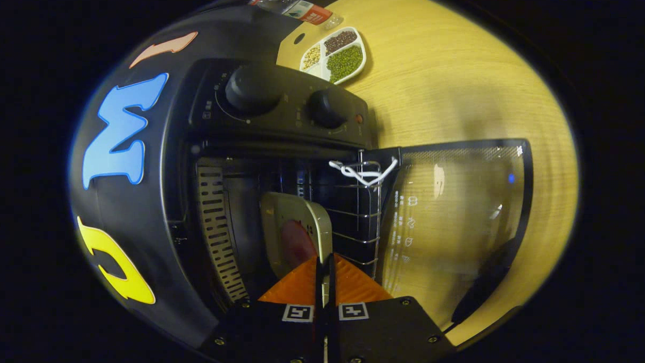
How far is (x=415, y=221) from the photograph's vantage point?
0.154 m

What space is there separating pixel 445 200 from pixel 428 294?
135mm

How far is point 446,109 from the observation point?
0.394ft

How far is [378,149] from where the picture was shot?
0.140m

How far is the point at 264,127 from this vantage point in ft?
0.309

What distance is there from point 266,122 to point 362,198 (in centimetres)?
10.6

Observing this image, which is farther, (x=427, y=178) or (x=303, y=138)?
(x=427, y=178)

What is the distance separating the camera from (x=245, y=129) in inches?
3.42

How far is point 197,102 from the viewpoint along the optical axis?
66 millimetres

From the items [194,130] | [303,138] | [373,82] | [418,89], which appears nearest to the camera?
[194,130]

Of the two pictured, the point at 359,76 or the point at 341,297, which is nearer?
the point at 341,297

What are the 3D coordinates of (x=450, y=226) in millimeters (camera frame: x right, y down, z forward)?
(122, 47, 124)

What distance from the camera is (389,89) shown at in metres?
0.165

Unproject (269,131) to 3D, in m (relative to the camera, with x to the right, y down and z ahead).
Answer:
(-0.033, -0.035, 0.097)

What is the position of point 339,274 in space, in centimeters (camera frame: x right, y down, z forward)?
(1.2, 7.4, 10.4)

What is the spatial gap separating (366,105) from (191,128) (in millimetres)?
168

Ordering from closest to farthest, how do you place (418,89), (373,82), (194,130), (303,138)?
(194,130) < (303,138) < (418,89) < (373,82)

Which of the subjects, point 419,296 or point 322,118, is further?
point 419,296

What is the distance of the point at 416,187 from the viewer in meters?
0.154

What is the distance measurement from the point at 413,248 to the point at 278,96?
0.656 ft

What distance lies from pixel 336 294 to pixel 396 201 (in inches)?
5.05

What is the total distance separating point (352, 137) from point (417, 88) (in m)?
0.104

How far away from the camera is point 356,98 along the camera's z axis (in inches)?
6.18
